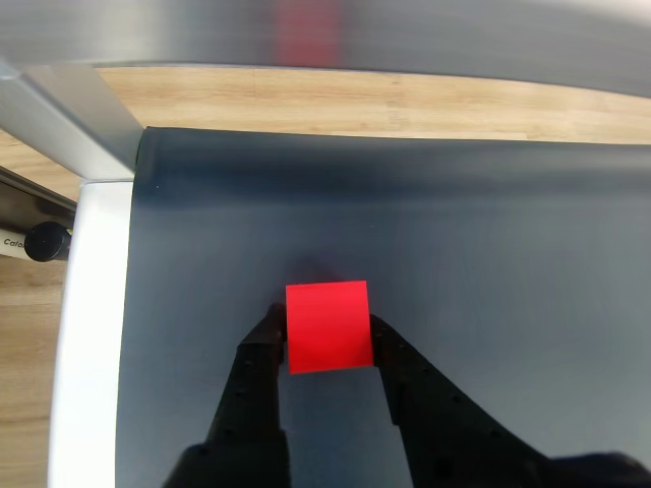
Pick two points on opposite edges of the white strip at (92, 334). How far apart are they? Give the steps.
True span: about 2.6 cm
Edges: (59, 333), (120, 336)
Apparent span = sqrt((120 - 59)^2 + (336 - 333)^2) = 61 px
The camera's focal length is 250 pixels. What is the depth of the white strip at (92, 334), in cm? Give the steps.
Depth = focal length * true span / apparent span = 250 * 2.6 / 61 = 10.7 cm
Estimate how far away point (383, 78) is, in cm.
109.9
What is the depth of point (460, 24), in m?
0.061
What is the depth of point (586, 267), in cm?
14.2
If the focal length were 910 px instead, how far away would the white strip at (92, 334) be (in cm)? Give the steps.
Depth = focal length * true span / apparent span = 910 * 2.6 / 61 = 38.8 cm
